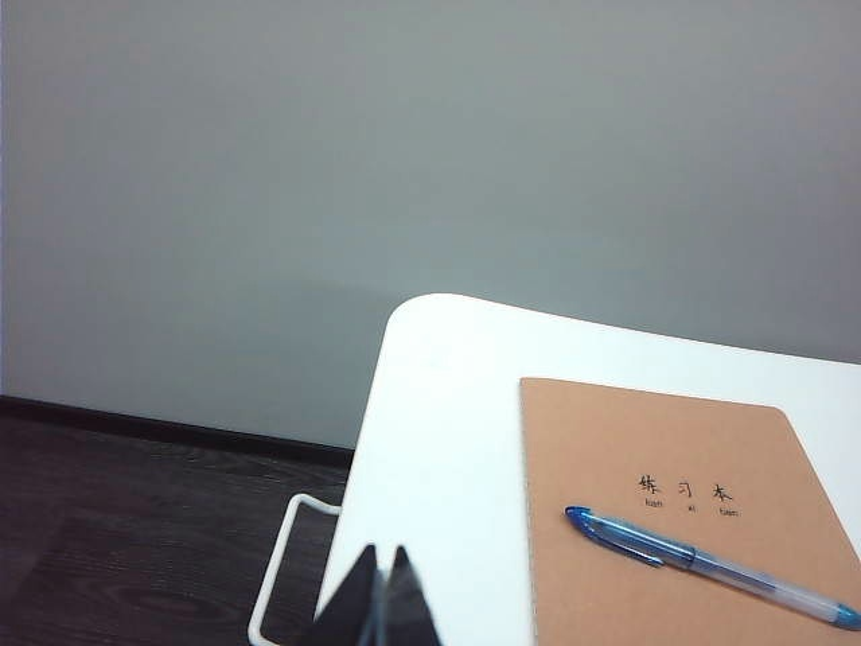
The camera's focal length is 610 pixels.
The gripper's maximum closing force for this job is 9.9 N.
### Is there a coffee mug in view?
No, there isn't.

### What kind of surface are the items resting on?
A white tabletop.

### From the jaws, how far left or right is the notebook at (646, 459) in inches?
right by 5.2 inches

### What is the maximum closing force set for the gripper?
9.9 N

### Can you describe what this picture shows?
A blue capped pen lies across a brown notebook with Chinese characters on its cover, on a white table near a plain grey wall, with dark flooring to the left and the dark tips of a gripper at the bottom.

